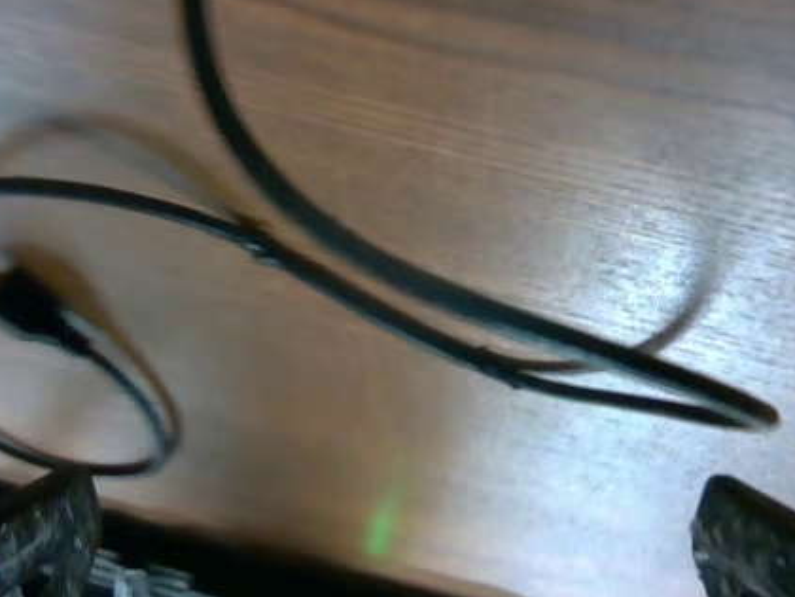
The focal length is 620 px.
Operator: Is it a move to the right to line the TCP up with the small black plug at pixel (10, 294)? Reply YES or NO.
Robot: NO
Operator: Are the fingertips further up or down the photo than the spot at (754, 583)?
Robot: up
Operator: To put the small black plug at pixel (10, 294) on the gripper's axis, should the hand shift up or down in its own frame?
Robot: down
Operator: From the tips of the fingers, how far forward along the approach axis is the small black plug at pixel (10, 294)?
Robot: ~13.9 cm
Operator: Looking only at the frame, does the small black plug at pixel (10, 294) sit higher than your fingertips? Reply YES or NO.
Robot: YES
